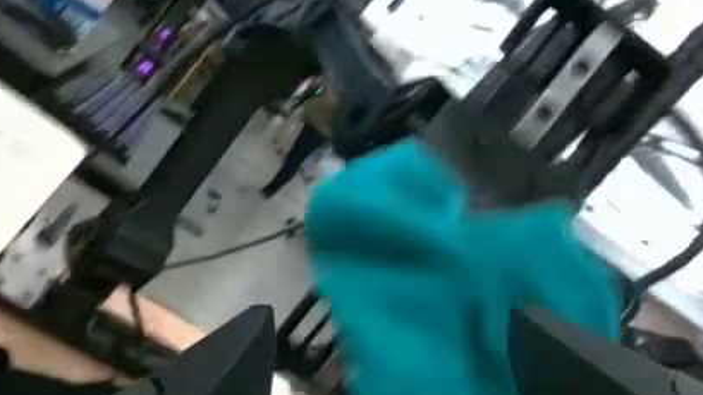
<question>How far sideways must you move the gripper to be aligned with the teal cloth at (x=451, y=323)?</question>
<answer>Right by 1.6 centimetres</answer>
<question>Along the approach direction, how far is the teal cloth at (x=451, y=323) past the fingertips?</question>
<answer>1.7 centimetres</answer>
